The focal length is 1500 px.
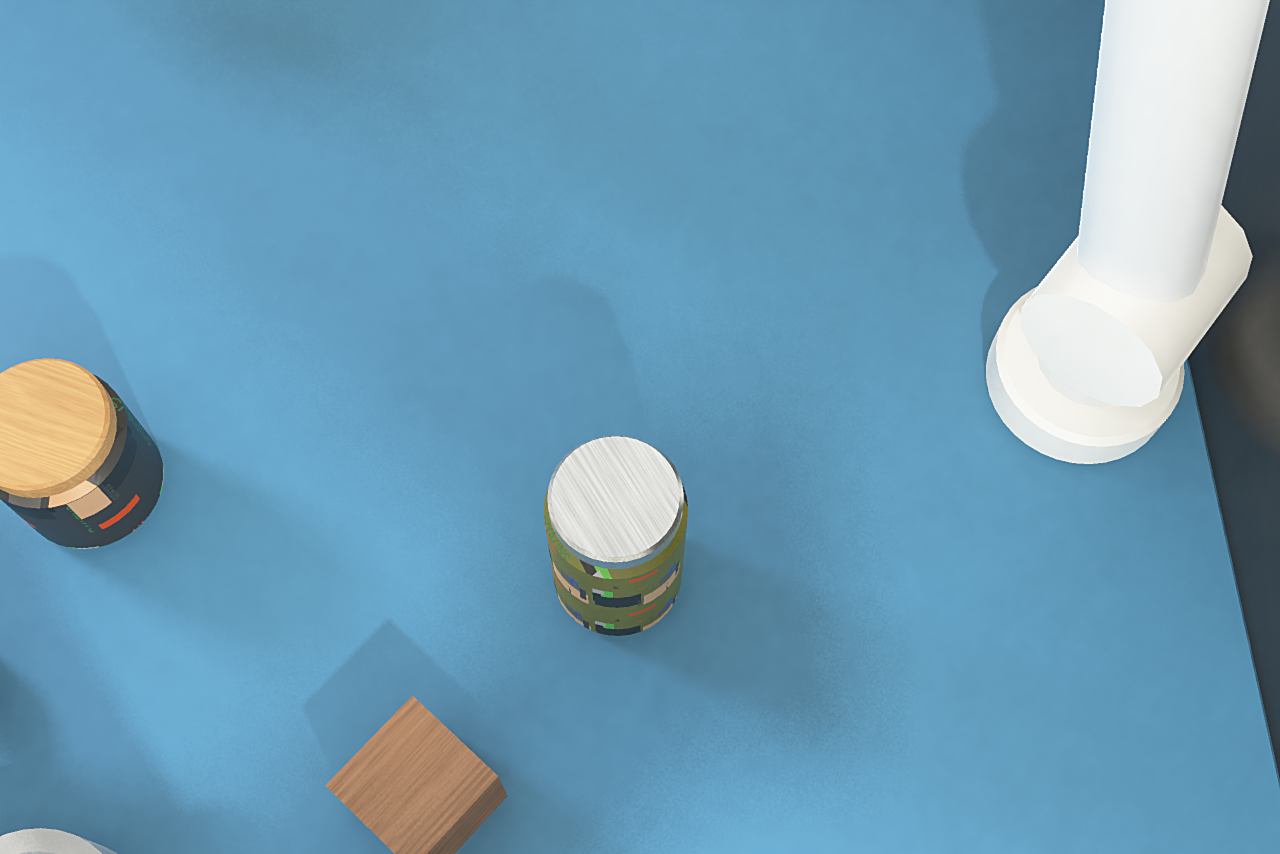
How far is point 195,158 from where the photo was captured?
0.951m

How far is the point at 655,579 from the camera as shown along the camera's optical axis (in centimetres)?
74.9

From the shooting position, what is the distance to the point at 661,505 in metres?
0.721

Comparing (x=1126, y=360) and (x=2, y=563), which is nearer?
(x=1126, y=360)

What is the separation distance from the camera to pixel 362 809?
736 mm

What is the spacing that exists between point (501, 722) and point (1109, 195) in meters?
0.415

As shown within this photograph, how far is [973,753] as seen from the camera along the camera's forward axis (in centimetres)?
80.9

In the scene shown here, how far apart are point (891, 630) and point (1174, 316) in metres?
0.228

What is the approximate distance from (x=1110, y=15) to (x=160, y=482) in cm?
56.2

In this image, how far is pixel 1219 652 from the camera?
83.1 centimetres

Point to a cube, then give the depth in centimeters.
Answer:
[418,785], 74.1 centimeters

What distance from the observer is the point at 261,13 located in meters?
0.995

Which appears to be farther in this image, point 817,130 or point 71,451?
point 817,130

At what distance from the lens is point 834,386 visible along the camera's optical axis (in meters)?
0.892

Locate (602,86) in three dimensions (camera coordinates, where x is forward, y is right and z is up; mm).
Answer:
(974, -24, 222)

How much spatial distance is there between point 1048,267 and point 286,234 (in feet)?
1.550

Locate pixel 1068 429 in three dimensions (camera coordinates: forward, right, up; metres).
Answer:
(0.844, 0.242, -0.001)

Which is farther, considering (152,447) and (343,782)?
(152,447)
